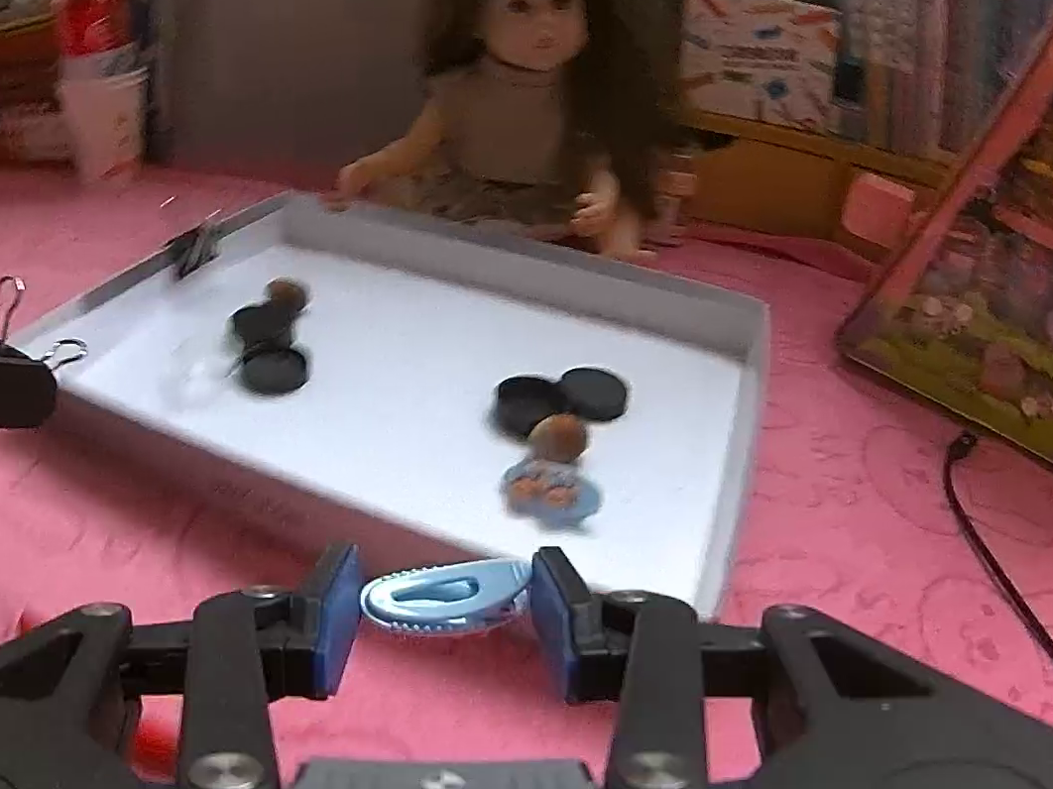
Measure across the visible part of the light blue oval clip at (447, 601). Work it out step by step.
True span ≈ 1.4 cm
Endpoints: (442, 566), (452, 634)
Span in the image = √((452 − 442)² + (634 − 566)²) = 69 px
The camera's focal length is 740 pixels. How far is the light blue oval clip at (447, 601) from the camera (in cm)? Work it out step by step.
Distance from the camera = focal length × true span / span in the image = 740 × 1.4 / 69 = 15.0 cm
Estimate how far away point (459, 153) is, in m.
0.495
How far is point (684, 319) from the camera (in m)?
0.383
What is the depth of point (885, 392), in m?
0.359
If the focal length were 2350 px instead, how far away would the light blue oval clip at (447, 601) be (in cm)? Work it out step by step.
Distance from the camera = focal length × true span / span in the image = 2350 × 1.4 / 69 = 47.7 cm
